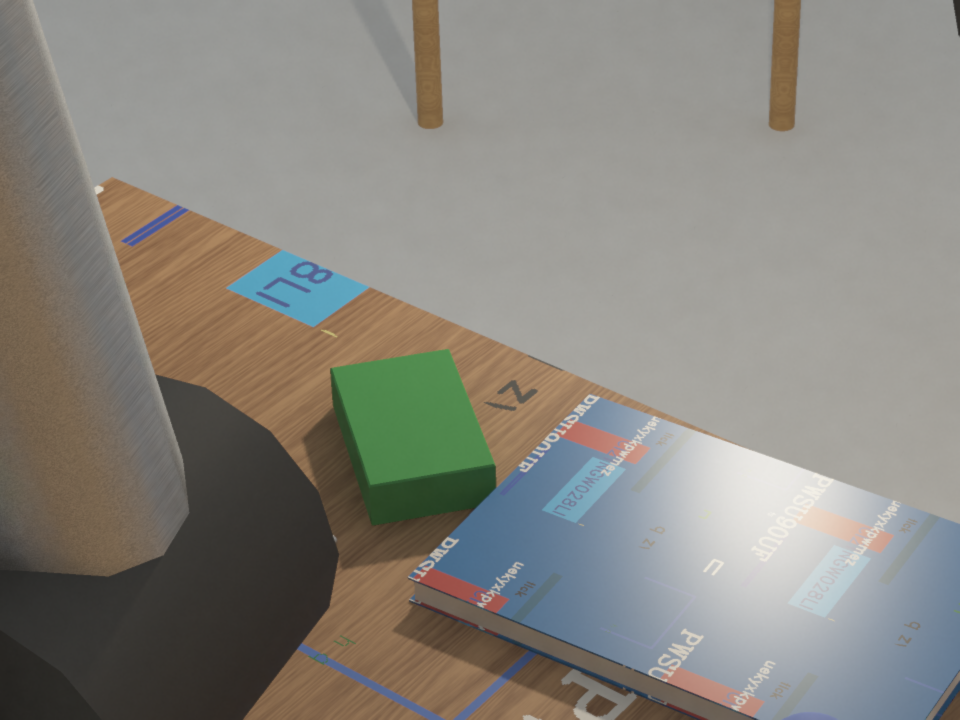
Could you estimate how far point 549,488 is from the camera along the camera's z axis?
1.08 m

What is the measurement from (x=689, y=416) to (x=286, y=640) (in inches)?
61.16

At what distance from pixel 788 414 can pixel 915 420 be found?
0.12 metres

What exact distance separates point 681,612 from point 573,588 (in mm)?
46

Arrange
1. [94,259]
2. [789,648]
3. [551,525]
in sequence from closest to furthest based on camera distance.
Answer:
[94,259]
[789,648]
[551,525]

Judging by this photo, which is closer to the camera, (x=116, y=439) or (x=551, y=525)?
(x=116, y=439)

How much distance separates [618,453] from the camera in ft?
3.61

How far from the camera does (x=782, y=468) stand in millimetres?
1089

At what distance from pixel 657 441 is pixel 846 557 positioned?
10.9 centimetres

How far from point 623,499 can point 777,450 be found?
3.971 feet

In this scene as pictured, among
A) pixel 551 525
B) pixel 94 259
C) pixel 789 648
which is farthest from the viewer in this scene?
pixel 551 525

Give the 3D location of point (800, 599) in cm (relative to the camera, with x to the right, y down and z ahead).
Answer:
(12.9, 9.7, 102.0)

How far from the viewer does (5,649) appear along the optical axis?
69.8 centimetres

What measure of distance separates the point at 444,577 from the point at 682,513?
4.21 inches

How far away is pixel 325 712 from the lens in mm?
994

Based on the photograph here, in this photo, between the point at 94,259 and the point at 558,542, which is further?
the point at 558,542

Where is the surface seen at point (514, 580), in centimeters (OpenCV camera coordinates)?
(1.4, 9.0, 103.5)

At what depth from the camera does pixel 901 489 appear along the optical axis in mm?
2218

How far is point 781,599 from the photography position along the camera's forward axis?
40.18 inches

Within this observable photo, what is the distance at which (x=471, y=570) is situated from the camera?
3.414 ft

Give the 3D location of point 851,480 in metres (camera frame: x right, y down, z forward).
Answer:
(0.327, 0.106, 2.230)

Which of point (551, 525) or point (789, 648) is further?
point (551, 525)

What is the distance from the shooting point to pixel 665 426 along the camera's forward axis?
3.661 feet
